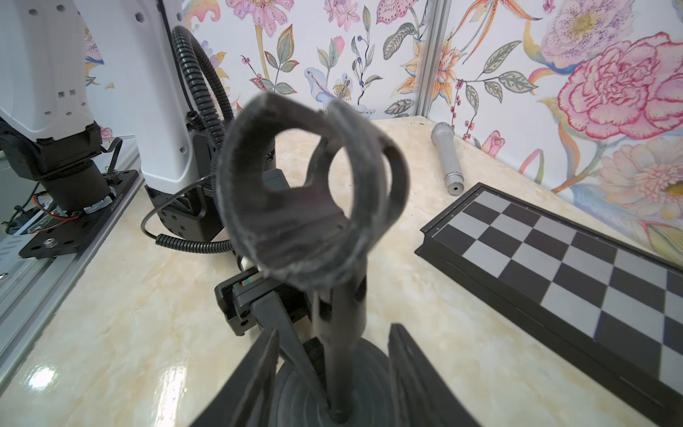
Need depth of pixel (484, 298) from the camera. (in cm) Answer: 26.2
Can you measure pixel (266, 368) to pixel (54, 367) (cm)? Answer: 28.7
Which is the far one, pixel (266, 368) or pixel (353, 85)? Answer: pixel (353, 85)
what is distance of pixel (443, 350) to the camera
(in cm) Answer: 23.5
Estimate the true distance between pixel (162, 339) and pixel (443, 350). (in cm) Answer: 27.2
